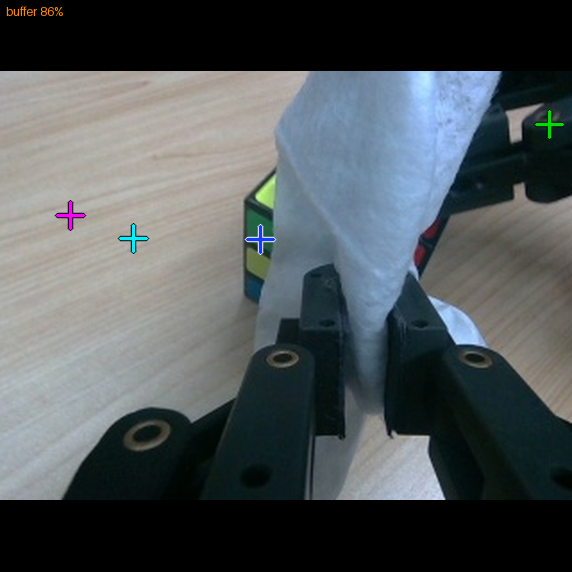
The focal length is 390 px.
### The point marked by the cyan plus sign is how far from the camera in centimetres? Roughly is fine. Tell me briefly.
Looks like 17 cm.

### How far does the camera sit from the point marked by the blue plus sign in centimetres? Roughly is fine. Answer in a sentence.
It's 14 cm away.

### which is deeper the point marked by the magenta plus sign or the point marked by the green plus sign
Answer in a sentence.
It's the point marked by the magenta plus sign.

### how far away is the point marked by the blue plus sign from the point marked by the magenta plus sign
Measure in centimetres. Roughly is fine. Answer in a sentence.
It comes to 9 cm.

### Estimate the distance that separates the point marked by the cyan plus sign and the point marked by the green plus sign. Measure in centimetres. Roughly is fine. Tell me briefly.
About 15 cm, straight-line.

